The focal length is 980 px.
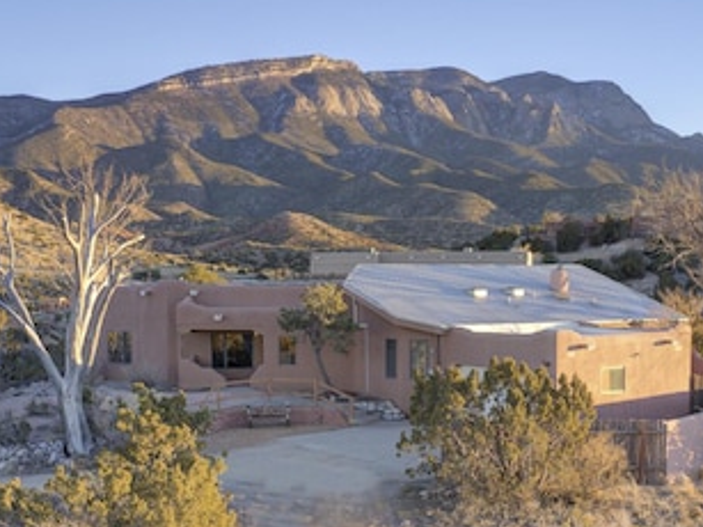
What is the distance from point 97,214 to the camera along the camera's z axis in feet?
62.8

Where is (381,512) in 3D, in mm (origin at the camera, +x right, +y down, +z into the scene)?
(436, 3628, 14041)

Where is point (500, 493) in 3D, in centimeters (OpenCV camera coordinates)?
(213, 329, 1374)

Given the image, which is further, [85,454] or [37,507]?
[85,454]

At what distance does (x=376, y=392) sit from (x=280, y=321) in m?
2.93

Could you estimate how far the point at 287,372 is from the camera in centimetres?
2506

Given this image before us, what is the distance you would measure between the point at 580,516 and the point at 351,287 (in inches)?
451

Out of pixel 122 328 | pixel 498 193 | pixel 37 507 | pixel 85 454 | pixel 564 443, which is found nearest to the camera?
pixel 37 507

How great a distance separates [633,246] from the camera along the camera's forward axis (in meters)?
44.2

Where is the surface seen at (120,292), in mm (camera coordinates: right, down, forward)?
(-6509, 831, 27691)

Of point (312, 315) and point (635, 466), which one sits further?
point (312, 315)

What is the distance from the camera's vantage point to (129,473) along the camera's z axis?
10660mm

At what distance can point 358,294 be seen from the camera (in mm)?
23408

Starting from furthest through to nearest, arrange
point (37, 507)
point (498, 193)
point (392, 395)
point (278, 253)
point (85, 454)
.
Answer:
1. point (498, 193)
2. point (278, 253)
3. point (392, 395)
4. point (85, 454)
5. point (37, 507)

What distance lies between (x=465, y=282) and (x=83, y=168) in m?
9.84

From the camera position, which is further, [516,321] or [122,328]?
[122,328]

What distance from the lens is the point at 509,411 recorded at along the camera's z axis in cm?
1415

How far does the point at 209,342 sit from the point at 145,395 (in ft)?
44.3

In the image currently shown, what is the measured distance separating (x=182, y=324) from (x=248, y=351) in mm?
2392

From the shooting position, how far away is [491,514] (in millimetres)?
13680

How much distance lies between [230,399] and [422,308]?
208 inches

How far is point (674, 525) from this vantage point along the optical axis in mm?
14198

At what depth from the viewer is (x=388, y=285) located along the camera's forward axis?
24715 millimetres
